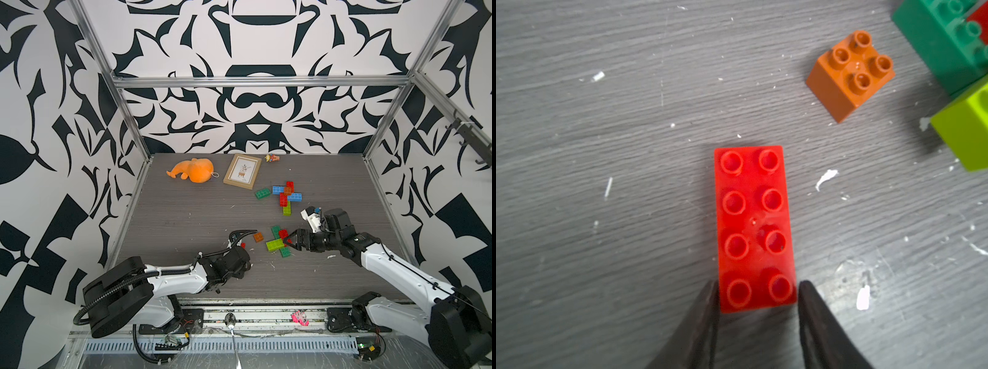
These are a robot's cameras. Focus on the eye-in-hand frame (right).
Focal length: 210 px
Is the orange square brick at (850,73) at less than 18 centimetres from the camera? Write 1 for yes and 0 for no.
1
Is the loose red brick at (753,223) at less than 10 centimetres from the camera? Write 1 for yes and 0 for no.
1
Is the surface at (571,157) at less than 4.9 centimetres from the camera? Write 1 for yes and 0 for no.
0
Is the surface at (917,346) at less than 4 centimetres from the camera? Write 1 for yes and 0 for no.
0
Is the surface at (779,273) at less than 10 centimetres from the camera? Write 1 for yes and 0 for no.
1
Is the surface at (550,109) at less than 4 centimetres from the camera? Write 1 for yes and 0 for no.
0
